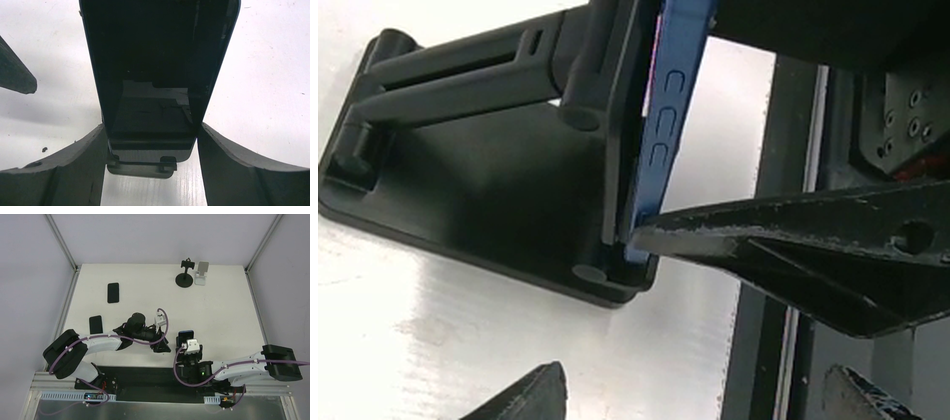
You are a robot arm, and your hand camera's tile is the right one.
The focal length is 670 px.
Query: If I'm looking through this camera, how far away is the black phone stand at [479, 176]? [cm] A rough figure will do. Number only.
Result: 24
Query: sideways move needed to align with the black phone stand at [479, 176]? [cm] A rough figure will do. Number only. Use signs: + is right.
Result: -8
